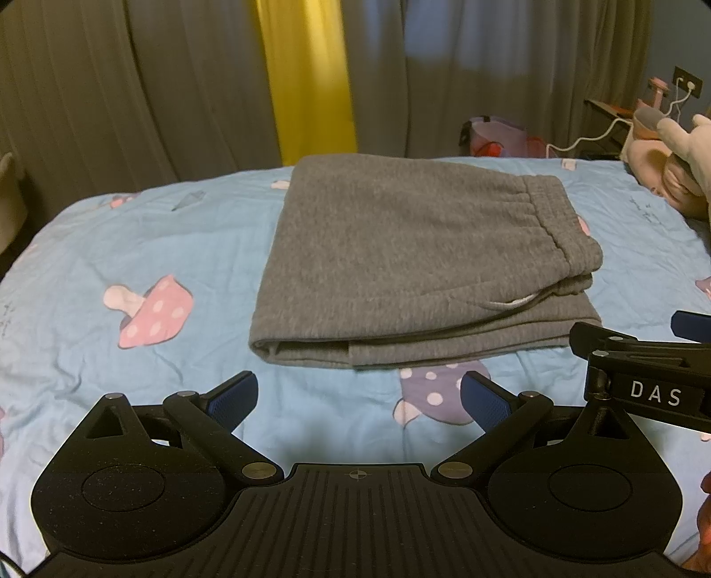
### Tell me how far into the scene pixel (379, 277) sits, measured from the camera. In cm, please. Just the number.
29.5

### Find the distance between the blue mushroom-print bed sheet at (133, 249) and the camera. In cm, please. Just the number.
40.2

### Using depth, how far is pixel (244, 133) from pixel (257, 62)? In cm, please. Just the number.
26.2

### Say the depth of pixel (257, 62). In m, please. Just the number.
0.859

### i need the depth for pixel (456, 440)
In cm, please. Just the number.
23.8

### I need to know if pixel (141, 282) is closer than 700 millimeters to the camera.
yes

